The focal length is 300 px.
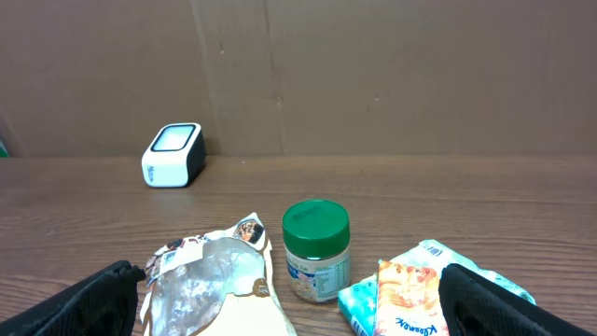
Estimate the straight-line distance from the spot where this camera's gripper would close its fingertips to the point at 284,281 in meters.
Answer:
0.261

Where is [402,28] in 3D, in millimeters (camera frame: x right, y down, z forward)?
(181, -234, 510)

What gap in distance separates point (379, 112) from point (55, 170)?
74.1 centimetres

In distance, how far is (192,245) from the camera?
356 mm

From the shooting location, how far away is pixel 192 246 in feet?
1.150

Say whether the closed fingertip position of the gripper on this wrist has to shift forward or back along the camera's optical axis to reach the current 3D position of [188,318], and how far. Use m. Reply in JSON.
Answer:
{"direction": "forward", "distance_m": 0.174}

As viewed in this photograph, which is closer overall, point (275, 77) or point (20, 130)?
point (275, 77)

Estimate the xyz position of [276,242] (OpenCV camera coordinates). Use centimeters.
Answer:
(-2.5, 9.9, 40.0)

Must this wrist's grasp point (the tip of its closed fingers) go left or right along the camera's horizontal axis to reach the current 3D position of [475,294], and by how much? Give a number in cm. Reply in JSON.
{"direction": "right", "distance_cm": 4.6}

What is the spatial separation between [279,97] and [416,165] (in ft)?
0.969

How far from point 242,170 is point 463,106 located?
16.93 inches

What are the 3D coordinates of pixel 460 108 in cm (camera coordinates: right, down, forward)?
(29.9, -10.6, 54.7)

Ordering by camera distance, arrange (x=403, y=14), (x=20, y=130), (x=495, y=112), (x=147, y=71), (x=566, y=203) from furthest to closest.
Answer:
(x=20, y=130), (x=147, y=71), (x=495, y=112), (x=403, y=14), (x=566, y=203)

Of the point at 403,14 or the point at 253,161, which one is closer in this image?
the point at 403,14

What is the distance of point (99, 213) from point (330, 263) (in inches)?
16.79

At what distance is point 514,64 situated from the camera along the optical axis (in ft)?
1.638

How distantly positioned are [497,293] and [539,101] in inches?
23.48

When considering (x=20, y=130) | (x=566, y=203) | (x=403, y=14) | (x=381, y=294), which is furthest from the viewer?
(x=20, y=130)

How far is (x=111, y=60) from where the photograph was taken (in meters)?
0.653

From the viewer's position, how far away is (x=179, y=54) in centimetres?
61.2

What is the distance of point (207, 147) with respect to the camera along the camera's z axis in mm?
698

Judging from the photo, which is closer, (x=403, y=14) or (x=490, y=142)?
(x=403, y=14)

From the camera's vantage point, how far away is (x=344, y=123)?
604 millimetres

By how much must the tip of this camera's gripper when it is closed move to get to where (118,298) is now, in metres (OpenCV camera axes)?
(-0.050, 0.002, -0.010)

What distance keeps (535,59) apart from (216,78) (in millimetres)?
569

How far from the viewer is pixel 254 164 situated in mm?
627

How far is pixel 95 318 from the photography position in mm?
76
